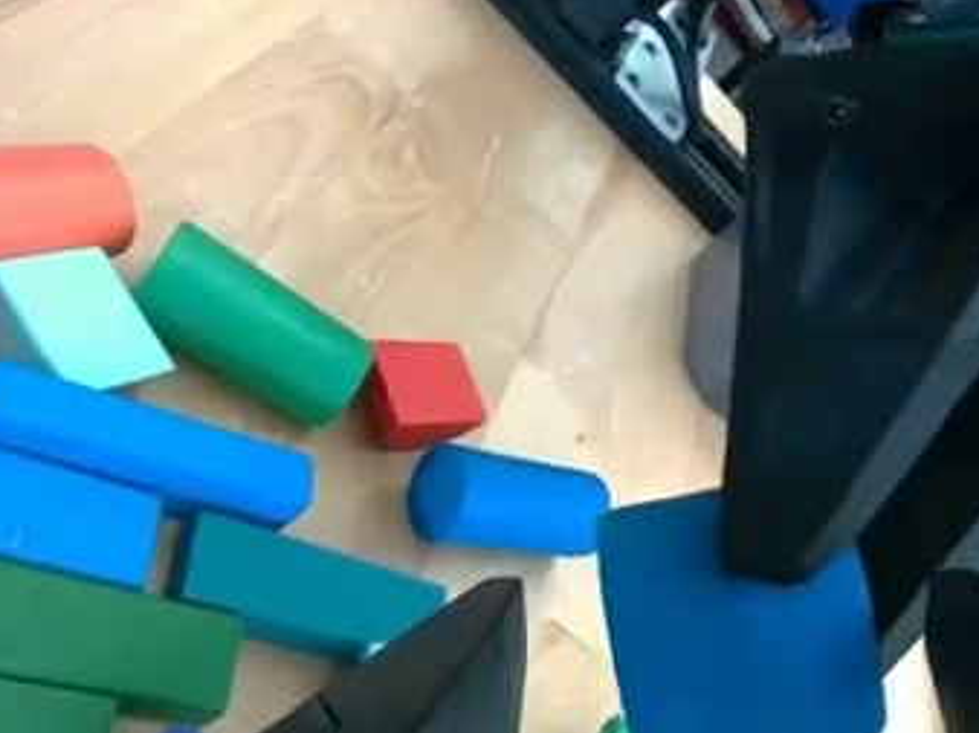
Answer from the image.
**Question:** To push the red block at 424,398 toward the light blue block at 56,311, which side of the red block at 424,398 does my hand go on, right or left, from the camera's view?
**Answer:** right

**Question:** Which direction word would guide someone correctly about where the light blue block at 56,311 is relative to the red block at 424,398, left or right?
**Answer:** left

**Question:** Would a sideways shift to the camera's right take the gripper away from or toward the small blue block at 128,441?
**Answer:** away from

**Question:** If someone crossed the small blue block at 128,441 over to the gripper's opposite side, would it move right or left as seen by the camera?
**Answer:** right

